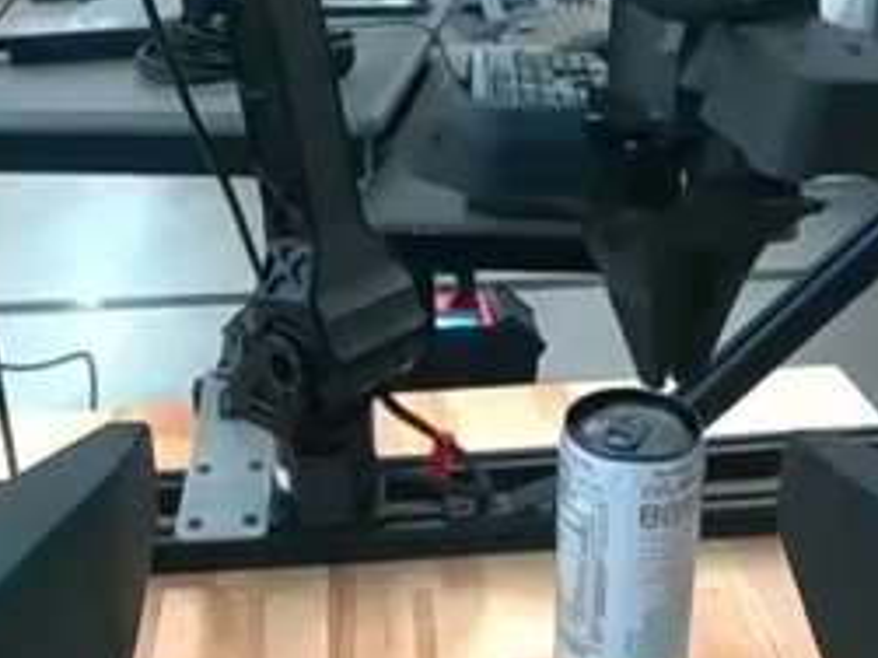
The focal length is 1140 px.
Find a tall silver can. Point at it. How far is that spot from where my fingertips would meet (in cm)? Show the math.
Where the fingertips would meet: pixel (472, 474), depth ≈ 11.0 cm
Tall silver can: pixel (627, 579), depth ≈ 44.5 cm
Forward = object depth - fingertip depth = 44.5 - 11.0 = 33.5 cm
Right of the fingertips ≈ 9.2 cm
Down from the fingertips ≈ 10.0 cm
Total distance = √(forward² + right² + down²) = √(33.5² + 9.2² + 10.0²) = 36.2 cm
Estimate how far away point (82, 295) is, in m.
3.014
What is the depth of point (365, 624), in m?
0.574
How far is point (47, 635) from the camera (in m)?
0.079
